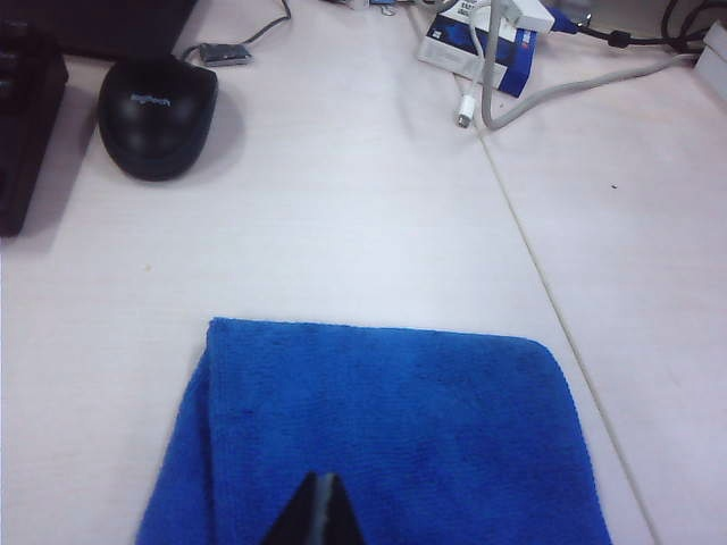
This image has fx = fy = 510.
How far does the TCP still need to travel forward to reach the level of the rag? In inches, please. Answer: 3.2 inches
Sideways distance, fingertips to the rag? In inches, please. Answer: Right 0.4 inches
